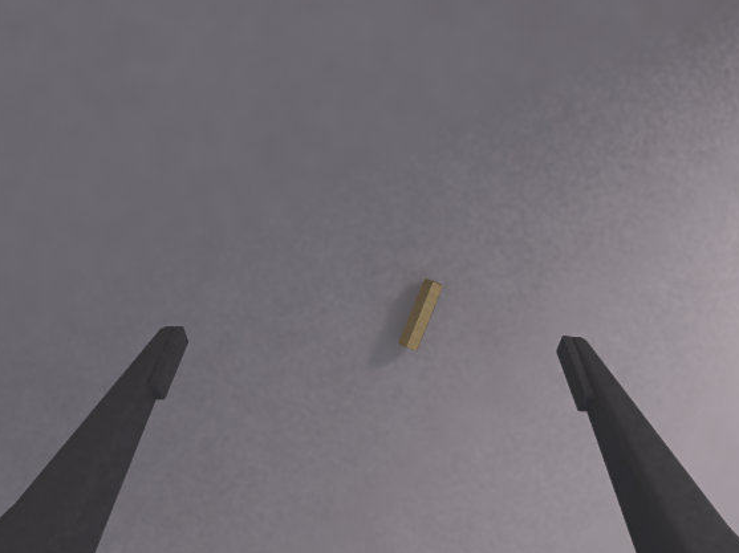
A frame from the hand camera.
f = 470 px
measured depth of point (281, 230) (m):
0.187
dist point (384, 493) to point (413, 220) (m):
0.119
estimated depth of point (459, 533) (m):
0.218
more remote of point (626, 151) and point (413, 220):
point (626, 151)
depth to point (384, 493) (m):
0.205
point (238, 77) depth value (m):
0.180
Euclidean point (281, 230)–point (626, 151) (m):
0.174
